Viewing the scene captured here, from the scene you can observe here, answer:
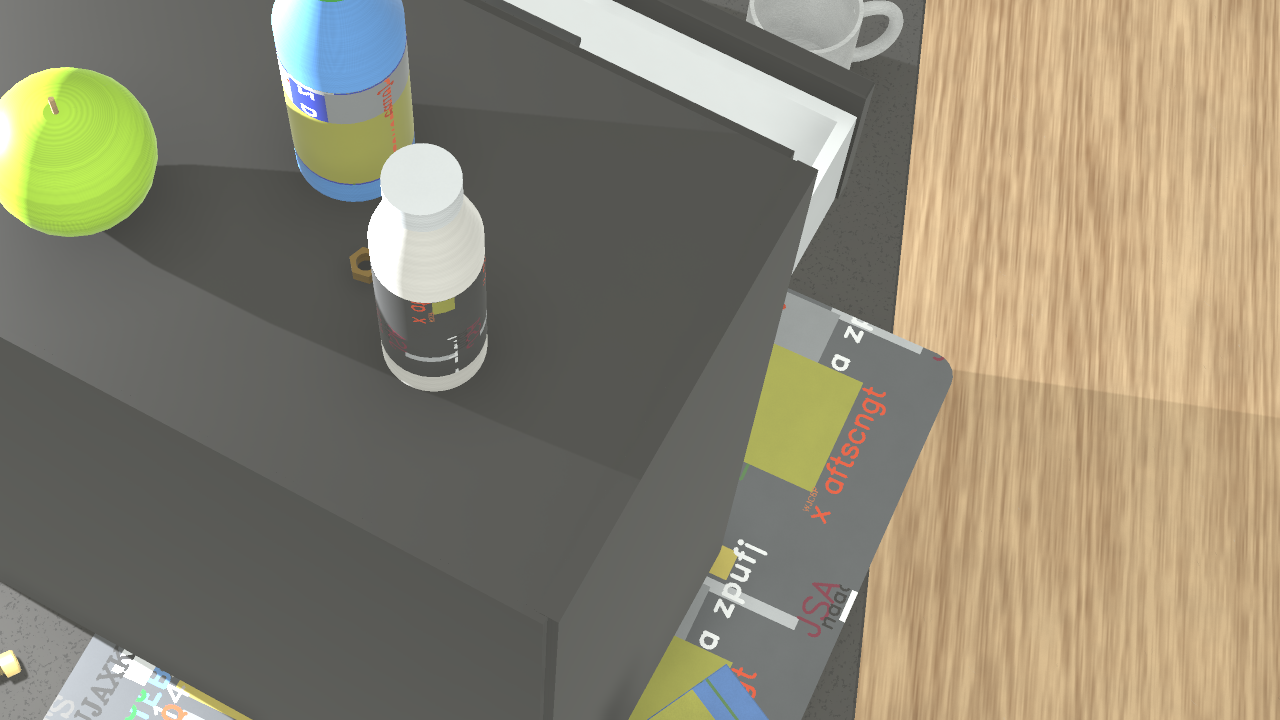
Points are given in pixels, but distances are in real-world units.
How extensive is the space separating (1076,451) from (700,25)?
1.117m

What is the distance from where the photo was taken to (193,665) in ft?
4.290

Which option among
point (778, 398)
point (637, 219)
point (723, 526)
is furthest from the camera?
point (778, 398)

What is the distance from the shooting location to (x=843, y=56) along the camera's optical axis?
149.4 cm

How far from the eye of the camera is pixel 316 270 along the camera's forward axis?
36.60 inches

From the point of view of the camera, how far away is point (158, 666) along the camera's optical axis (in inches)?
53.85

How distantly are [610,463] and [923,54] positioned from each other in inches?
60.32

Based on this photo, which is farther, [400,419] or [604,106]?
[604,106]

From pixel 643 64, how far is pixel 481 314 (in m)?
0.369

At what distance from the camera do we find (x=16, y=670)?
53.48 inches

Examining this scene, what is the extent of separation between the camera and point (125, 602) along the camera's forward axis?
1.249m

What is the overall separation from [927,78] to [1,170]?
157.9cm

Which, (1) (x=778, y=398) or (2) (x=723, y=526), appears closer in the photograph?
(2) (x=723, y=526)

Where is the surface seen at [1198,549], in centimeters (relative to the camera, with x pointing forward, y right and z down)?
(212.8, 54.9, 18.6)

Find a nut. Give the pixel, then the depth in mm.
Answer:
(355,263), 924 mm

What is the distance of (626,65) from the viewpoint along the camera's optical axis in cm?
121.5

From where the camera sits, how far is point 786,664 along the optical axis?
139.5cm

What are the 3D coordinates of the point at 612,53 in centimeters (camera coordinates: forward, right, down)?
(121.2, -1.5, -17.2)
